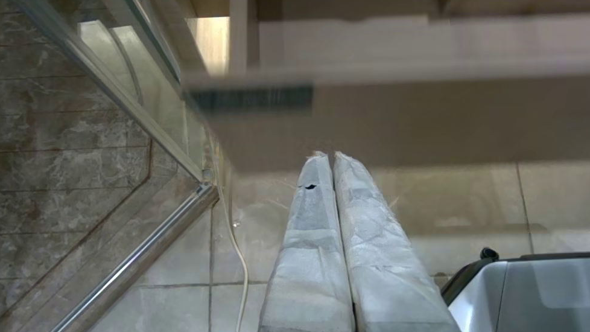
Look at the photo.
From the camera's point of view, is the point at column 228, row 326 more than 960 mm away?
Nope
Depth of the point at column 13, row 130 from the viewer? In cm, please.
Roughly 69 cm
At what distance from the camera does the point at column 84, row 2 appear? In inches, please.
Roughly 12 in
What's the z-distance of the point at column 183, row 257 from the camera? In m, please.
Roughly 0.63 m
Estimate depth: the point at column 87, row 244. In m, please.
Roughly 0.63 m
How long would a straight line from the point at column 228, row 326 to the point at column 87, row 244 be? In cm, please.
Roughly 26 cm
